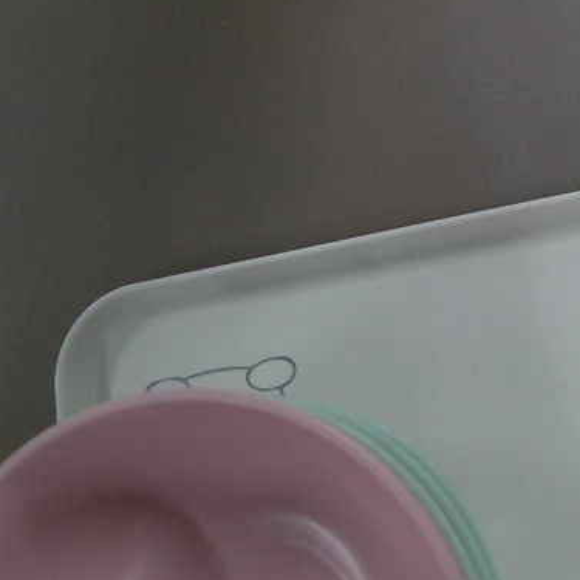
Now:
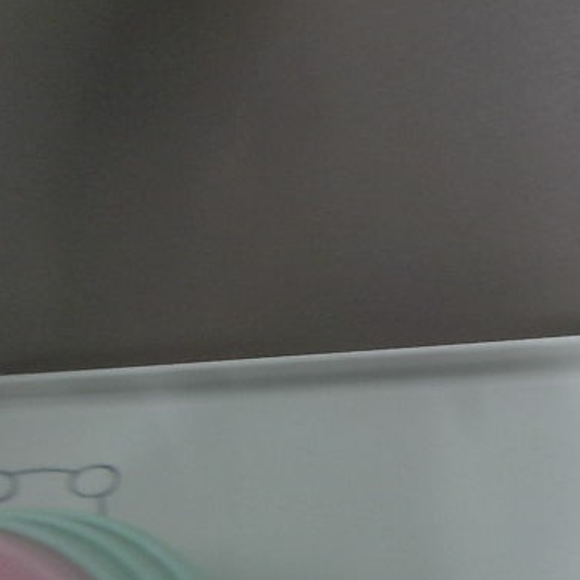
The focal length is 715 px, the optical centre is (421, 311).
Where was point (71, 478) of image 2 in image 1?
[247, 374]
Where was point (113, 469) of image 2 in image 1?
[288, 359]
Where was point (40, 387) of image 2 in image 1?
[200, 287]
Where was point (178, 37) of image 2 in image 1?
out of view
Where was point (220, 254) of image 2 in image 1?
[361, 132]
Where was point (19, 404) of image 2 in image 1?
[179, 309]
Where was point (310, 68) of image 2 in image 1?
out of view
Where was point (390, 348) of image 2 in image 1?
[555, 200]
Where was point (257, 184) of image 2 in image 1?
[387, 58]
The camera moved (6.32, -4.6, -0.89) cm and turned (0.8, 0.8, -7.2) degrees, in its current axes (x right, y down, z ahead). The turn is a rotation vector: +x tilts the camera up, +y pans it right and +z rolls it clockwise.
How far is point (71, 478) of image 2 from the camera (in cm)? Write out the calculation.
In image 1: (247, 374)
Lens distortion: small
Corrected for the turn = (247, 374) rotated by (-0.8, -0.8, 7.2) degrees = (229, 361)
Shift in x = 229 - 71 = 158 px
Pixels from centre = 229 - 421 = -192 px
Depth = (focal length * move right - pixels from centre * move ahead) / shift = (715 * 6.32 - (-192) * (-0.89)) / 158 = (4518.8 - 170.88) / 158 = 4347.92 / 158 = 27.5 cm
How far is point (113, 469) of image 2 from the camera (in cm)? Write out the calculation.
In image 1: (288, 359)
Lens distortion: small
Corrected for the turn = (288, 359) rotated by (-0.8, -0.8, 7.2) degrees = (272, 351)
Shift in x = 272 - 113 = 159 px
Pixels from centre = 272 - 421 = -149 px
Depth = (focal length * move right - pixels from centre * move ahead) / shift = (715 * 6.32 - (-149) * (-0.89)) / 159 = (4518.8 - 132.61) / 159 = 4386.19 / 159 = 27.6 cm
